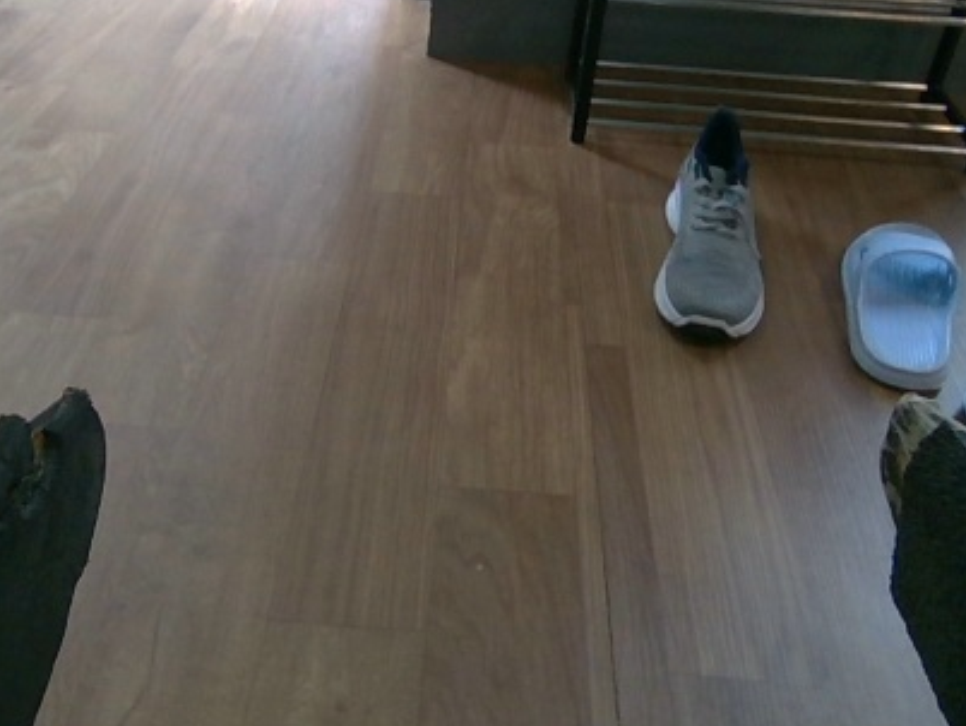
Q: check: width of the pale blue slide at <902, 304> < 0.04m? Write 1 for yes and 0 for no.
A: 0
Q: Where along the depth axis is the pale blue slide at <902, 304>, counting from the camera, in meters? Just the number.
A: 0.860
